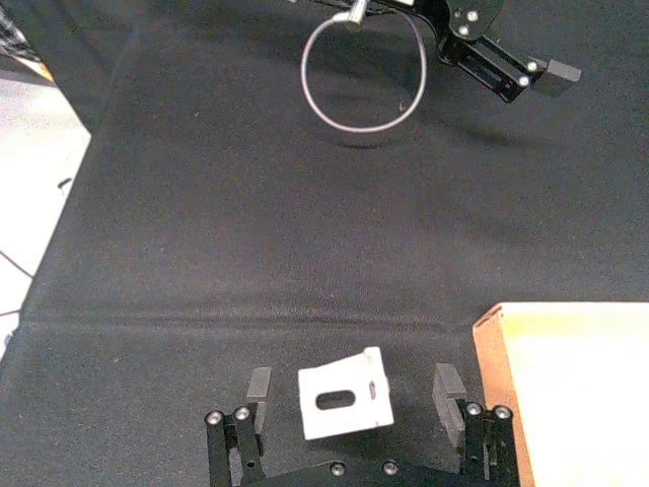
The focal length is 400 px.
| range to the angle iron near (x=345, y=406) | 214 millimeters |
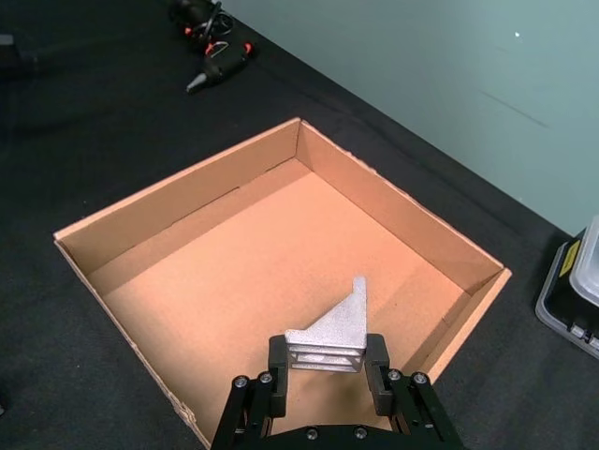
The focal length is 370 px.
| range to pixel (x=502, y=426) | 218 millimeters |
